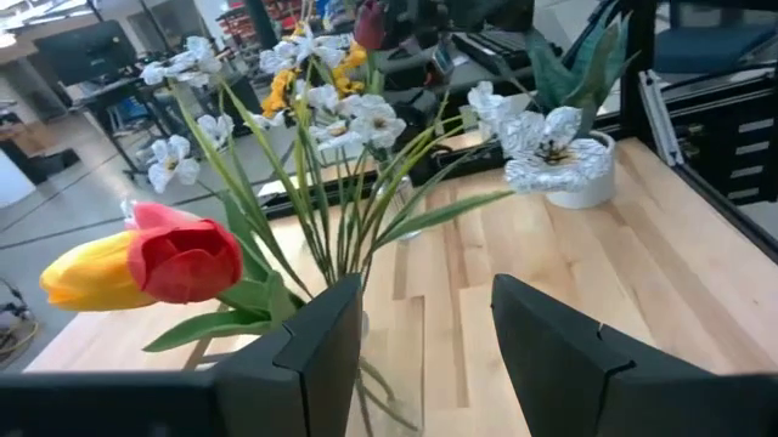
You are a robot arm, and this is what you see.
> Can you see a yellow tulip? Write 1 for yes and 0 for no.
1
